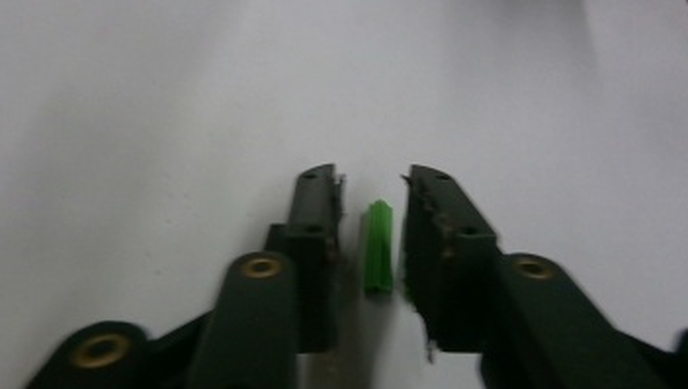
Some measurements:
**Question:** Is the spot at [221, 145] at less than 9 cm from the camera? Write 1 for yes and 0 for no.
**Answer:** 0

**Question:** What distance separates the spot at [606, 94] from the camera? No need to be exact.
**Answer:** 17 cm

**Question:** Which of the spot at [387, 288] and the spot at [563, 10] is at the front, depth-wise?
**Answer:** the spot at [387, 288]

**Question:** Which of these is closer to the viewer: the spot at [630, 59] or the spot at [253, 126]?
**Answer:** the spot at [253, 126]

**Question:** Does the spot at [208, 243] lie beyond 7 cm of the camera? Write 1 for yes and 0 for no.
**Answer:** 1

